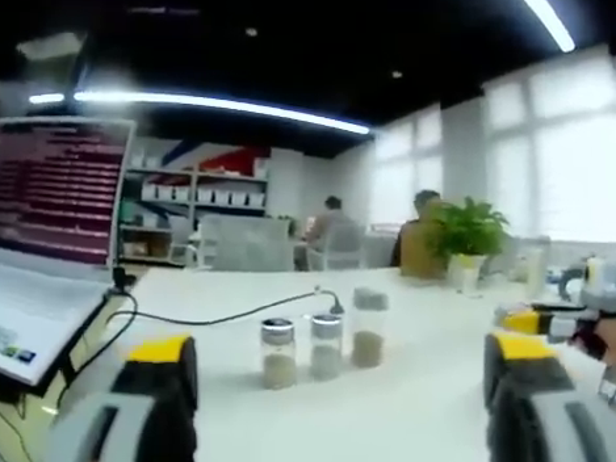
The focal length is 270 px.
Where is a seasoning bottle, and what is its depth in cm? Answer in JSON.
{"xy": [368, 301], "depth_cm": 40.7}
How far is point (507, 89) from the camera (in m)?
2.37
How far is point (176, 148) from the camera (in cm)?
458.8
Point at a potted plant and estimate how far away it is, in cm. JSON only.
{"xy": [468, 235], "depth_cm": 103.6}
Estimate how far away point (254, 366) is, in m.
0.37
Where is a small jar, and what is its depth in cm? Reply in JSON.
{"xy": [277, 330], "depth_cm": 32.5}
